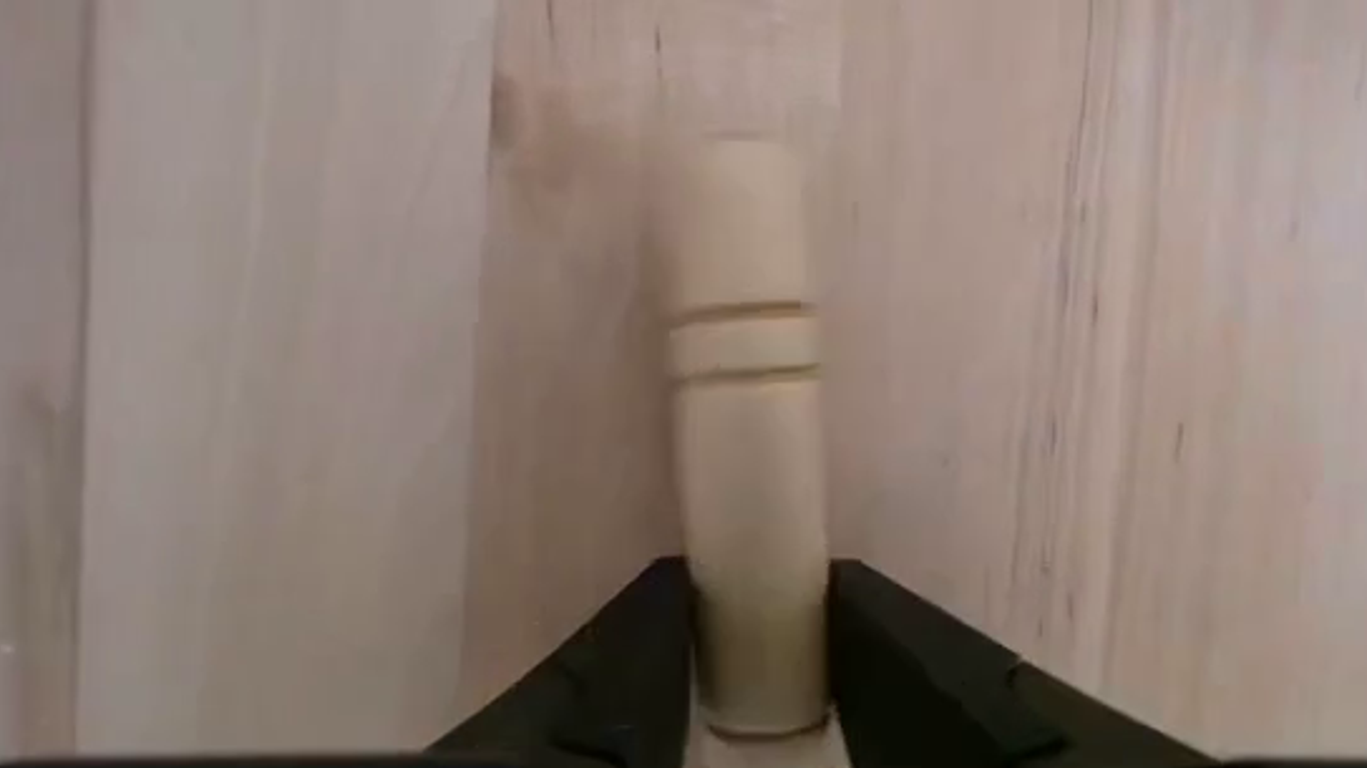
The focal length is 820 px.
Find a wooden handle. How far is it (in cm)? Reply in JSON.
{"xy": [743, 348], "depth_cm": 9.3}
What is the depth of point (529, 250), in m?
0.105
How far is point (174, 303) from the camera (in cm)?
9.8
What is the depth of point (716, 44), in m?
0.108
